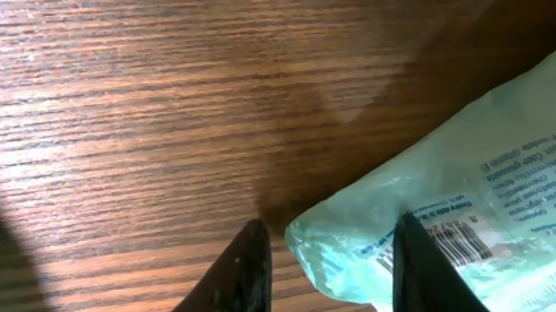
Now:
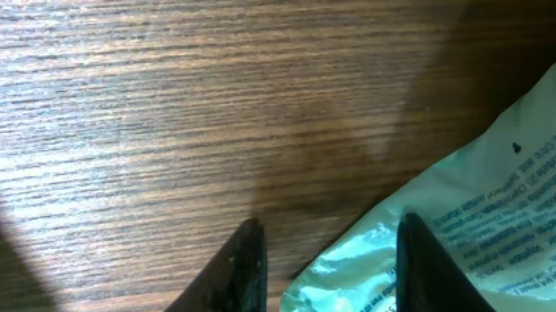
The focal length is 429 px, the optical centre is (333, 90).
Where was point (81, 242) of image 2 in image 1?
[65, 193]
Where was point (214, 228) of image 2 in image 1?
[213, 176]
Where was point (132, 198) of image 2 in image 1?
[125, 141]
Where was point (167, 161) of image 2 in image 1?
[166, 99]
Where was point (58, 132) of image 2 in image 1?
[43, 63]
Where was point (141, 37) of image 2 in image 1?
out of view
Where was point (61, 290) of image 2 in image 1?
[41, 248]
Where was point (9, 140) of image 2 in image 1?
out of view
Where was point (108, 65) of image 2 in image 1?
out of view
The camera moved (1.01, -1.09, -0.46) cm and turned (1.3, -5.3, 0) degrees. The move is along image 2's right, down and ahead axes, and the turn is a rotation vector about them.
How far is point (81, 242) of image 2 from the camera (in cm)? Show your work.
In image 1: (65, 193)
Lens distortion: small
Without the rotation = (65, 193) rotated by (-1.3, 5.3, 0) degrees = (116, 198)
Shift in y = 198 - 242 = -44 px
Pixels from centre = 198 - 90 = 108 px
Depth = (focal length · move down - pixels from centre · move ahead) / shift = (429 · (-1.09) - 108 · (-0.46)) / (-44) = (-467.61 - (-49.68)) / (-44) = -417.93 / (-44) = 9.5 cm
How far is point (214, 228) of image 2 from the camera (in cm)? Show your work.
In image 1: (213, 176)
Lens distortion: small
Without the rotation = (213, 176) rotated by (-1.3, 5.3, 0) degrees = (254, 184)
Shift in y = 184 - 228 = -44 px
Pixels from centre = 184 - 90 = 94 px
Depth = (focal length · move down - pixels from centre · move ahead) / shift = (429 · (-1.09) - 94 · (-0.46)) / (-44) = (-467.61 - (-43.24)) / (-44) = -424.37 / (-44) = 9.6 cm
